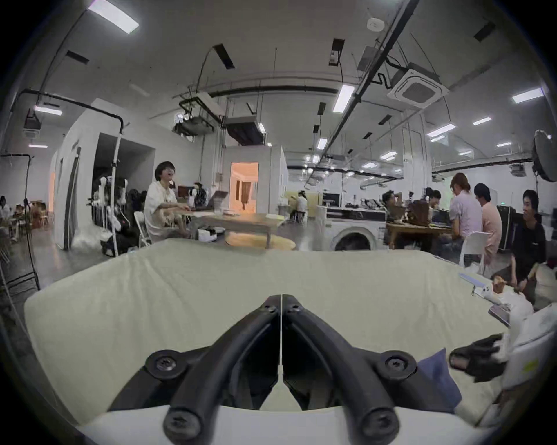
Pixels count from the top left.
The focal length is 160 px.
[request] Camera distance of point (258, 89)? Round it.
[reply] 3.20 meters
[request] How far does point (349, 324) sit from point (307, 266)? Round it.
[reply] 0.42 meters
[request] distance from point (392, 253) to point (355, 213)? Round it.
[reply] 0.46 meters
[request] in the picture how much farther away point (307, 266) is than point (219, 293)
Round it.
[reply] 0.30 meters
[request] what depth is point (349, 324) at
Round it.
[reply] 0.34 meters
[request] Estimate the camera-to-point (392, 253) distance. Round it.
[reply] 0.98 meters
